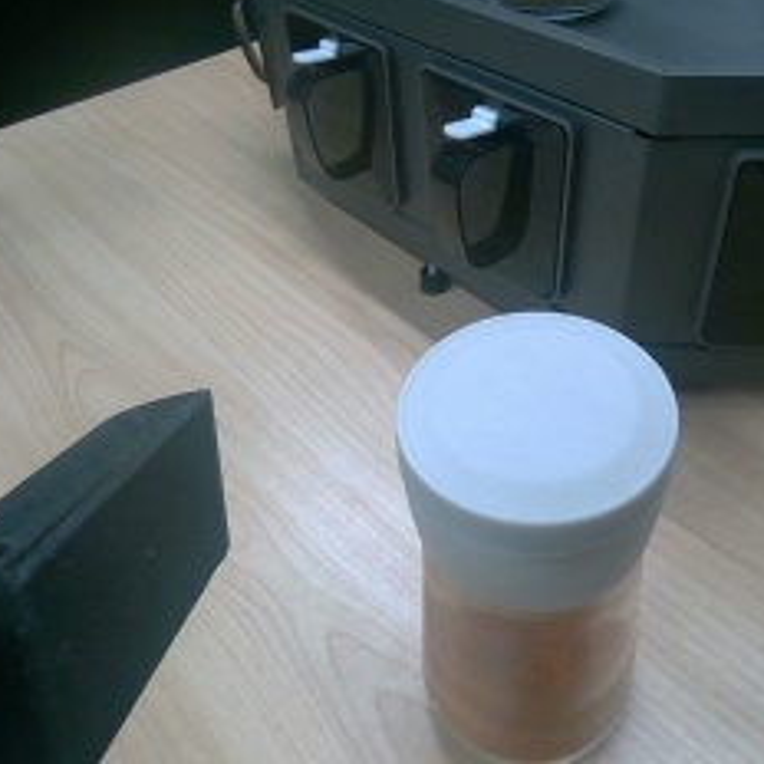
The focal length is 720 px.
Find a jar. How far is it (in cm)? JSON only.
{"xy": [538, 531], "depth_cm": 14.2}
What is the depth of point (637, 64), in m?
0.25
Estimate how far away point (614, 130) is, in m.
0.27
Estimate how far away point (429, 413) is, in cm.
16.0
